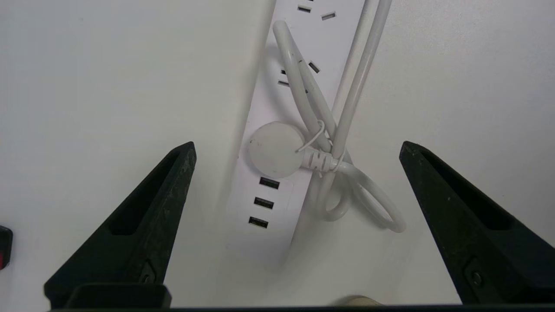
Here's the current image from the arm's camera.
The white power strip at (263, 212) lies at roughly 18.4 centimeters from the camera.
